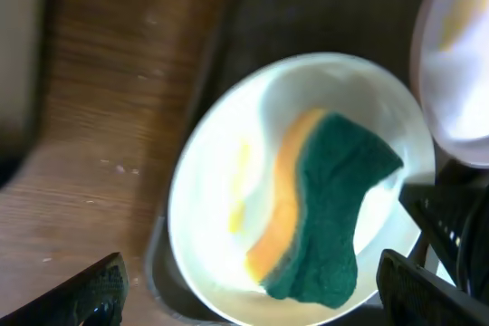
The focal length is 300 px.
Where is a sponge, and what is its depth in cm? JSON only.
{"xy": [335, 159], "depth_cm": 16.9}
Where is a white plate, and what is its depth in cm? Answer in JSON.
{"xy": [335, 81], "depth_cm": 19.5}
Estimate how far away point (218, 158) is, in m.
0.178
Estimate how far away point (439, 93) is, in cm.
21.8
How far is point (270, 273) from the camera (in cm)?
18.1
